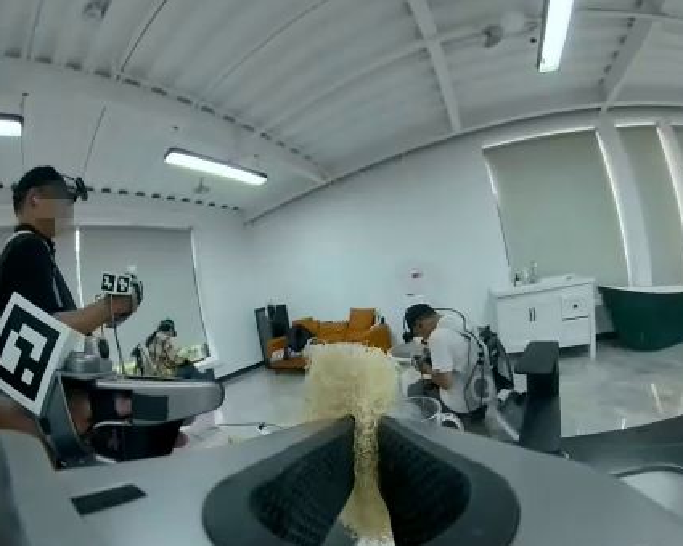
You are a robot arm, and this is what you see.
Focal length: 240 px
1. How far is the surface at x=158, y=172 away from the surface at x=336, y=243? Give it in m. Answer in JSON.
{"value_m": 2.570}
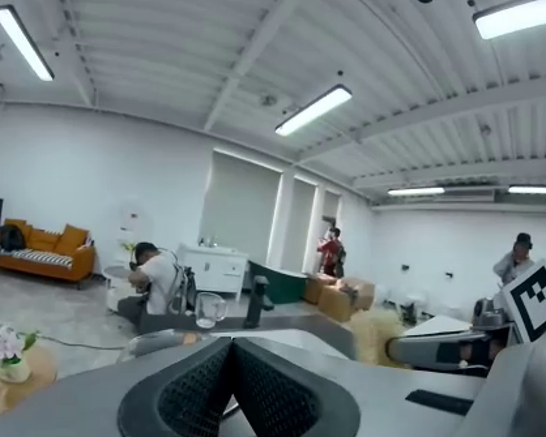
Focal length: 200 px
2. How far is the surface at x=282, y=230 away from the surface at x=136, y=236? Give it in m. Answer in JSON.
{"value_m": 2.758}
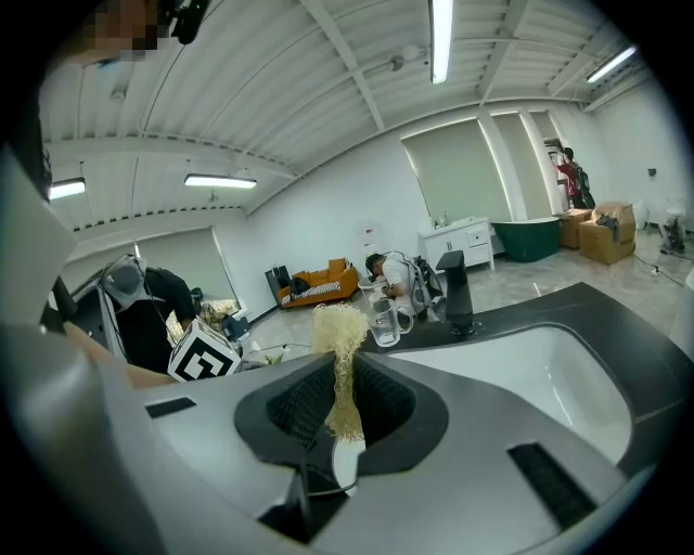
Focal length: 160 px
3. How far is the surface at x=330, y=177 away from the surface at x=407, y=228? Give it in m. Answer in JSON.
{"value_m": 1.788}
